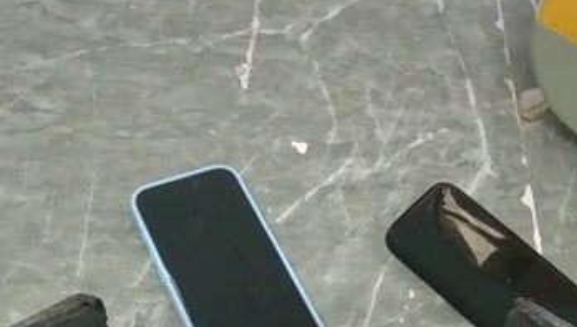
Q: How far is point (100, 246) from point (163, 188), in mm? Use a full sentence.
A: The estimated distance from point (163, 188) to point (100, 246) is 54 mm.
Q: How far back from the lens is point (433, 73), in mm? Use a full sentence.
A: The depth of point (433, 73) is 600 mm.
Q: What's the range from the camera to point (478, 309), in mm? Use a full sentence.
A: Judging by eye, point (478, 309) is 456 mm from the camera.
